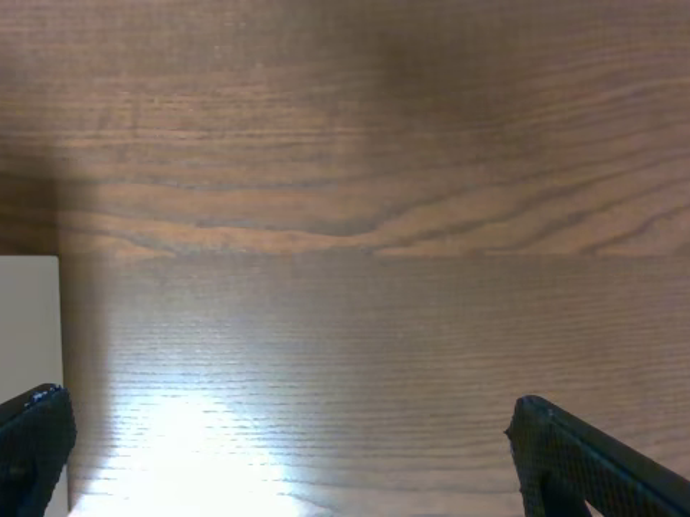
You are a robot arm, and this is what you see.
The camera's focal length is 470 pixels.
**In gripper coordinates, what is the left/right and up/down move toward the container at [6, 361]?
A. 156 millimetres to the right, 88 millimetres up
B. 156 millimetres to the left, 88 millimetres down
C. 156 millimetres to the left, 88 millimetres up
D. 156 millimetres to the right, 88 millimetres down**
B. 156 millimetres to the left, 88 millimetres down

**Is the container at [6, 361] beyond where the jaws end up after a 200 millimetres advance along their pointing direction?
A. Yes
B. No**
B. No

